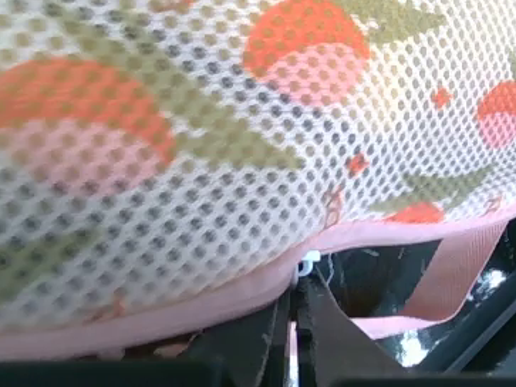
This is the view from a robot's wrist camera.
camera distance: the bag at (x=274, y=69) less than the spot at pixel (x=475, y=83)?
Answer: Yes
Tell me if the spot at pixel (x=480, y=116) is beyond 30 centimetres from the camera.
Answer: No
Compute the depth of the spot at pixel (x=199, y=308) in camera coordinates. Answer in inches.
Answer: Roughly 3.7 inches
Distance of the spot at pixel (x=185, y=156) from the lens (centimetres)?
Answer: Roughly 9.1 centimetres
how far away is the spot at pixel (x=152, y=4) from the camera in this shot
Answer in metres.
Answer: Roughly 0.089 metres
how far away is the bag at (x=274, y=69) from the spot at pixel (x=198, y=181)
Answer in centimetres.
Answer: Roughly 2.6 centimetres
